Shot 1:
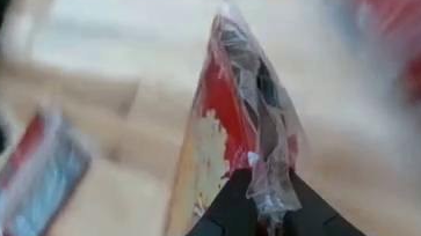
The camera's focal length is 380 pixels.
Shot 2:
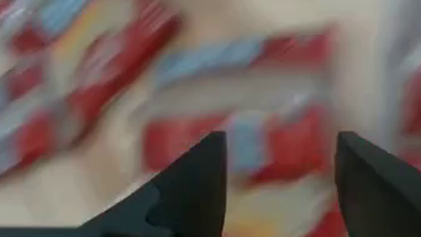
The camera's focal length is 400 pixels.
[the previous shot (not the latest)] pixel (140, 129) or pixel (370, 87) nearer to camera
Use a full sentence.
Between pixel (140, 129) and pixel (370, 87), the lens is nearest to pixel (370, 87).
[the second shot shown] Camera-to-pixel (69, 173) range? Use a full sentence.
The estimated depth of pixel (69, 173) from the camera is 415 millimeters.
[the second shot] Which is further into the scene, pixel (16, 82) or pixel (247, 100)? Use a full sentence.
Between pixel (16, 82) and pixel (247, 100), the object deeper in the scene is pixel (16, 82).
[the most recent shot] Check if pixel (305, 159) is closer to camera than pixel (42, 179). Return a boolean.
true
